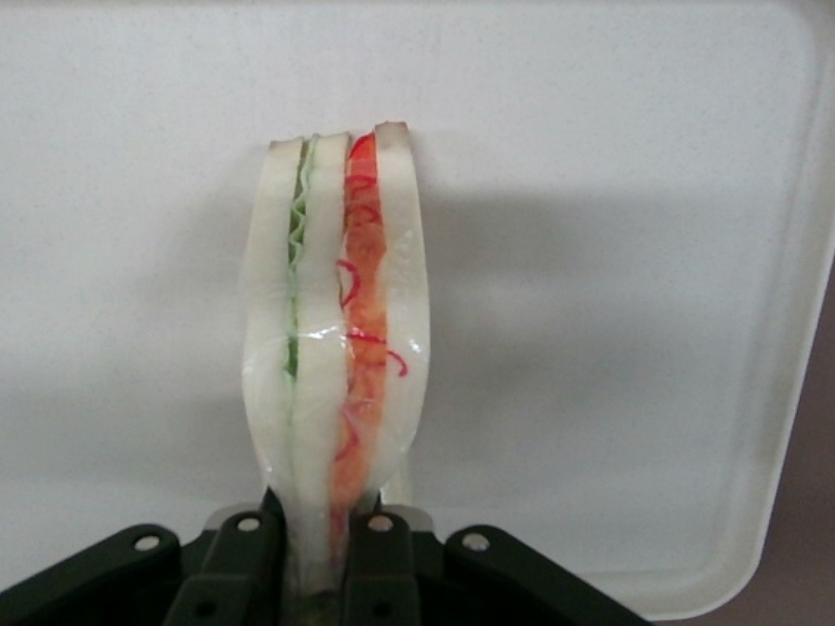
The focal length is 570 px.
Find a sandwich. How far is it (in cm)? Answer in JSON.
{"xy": [337, 350], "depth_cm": 13.7}
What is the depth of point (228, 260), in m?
0.21
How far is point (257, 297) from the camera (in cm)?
14.8
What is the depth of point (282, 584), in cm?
12.3
